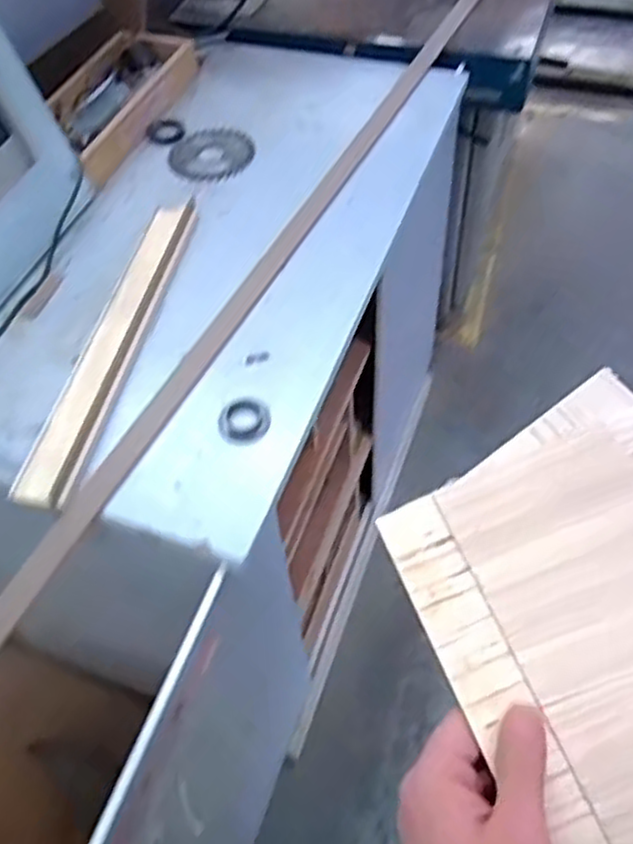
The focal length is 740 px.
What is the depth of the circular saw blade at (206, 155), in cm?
113.7
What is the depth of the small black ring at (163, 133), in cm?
117.1
